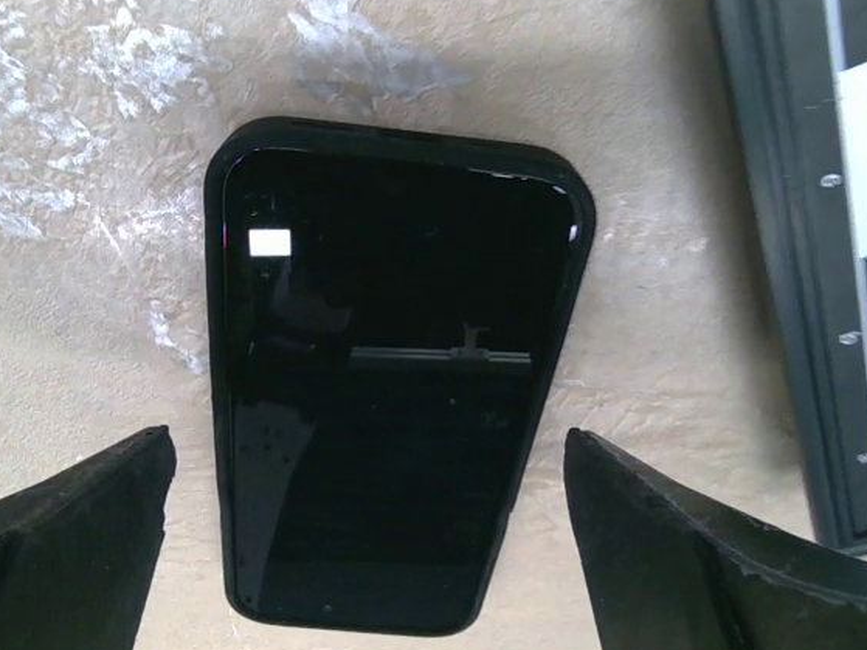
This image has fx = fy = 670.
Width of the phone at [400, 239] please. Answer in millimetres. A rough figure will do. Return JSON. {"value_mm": 75}
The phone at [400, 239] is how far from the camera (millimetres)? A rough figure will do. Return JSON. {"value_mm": 130}
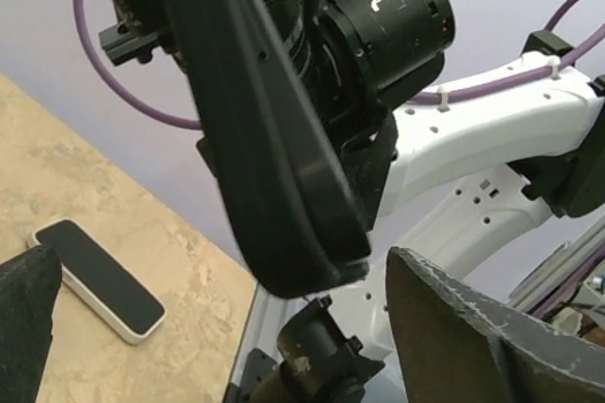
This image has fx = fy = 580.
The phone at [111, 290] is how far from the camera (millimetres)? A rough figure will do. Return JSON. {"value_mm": 572}
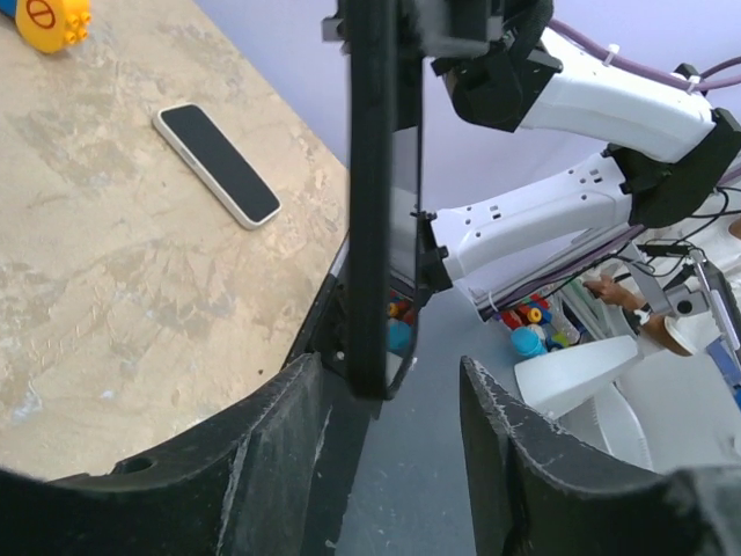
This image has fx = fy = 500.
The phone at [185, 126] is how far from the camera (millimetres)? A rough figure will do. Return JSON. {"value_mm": 521}
